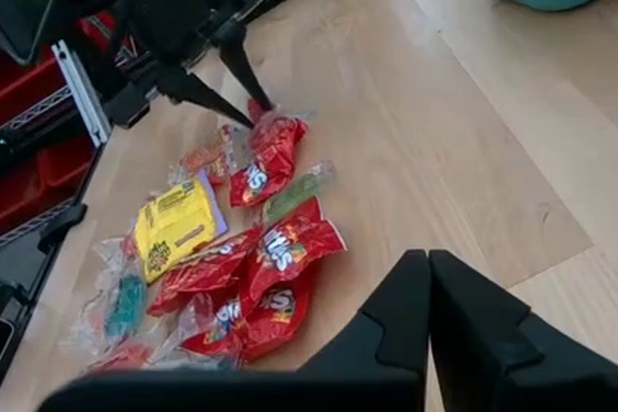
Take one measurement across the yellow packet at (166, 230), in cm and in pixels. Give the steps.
Real span ≈ 7.3 cm
Edge pixels: (139, 250), (215, 197)
Apparent span = √((215 - 139)² + (250 - 197)²) = 93 px
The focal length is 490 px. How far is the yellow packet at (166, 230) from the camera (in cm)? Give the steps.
Distance = focal length · real span / apparent span = 490 · 7.3 / 93 = 38.5 cm
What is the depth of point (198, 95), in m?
0.421
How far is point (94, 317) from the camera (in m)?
0.349
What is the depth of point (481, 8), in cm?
41.4
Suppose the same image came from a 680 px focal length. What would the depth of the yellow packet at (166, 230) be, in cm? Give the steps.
Distance = focal length · real span / apparent span = 680 · 7.3 / 93 = 53.4 cm
